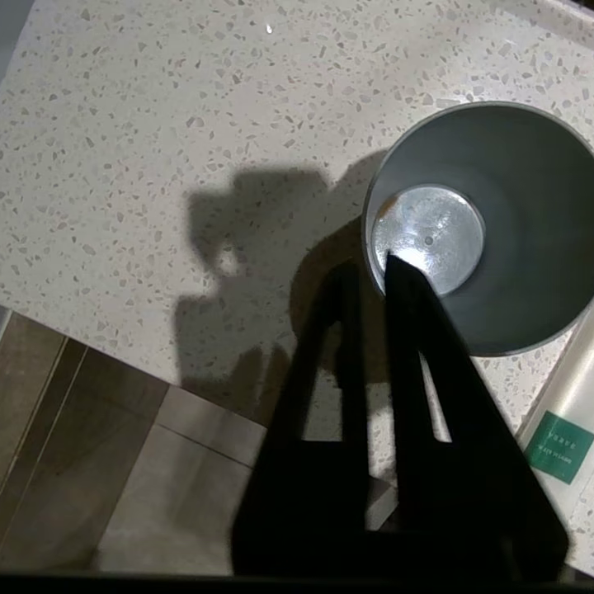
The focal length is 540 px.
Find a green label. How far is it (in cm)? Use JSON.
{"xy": [560, 442], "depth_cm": 26.5}
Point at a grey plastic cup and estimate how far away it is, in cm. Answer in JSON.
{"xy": [497, 151], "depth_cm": 19.2}
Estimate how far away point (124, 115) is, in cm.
26.7
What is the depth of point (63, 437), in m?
0.664
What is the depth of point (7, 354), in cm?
53.8
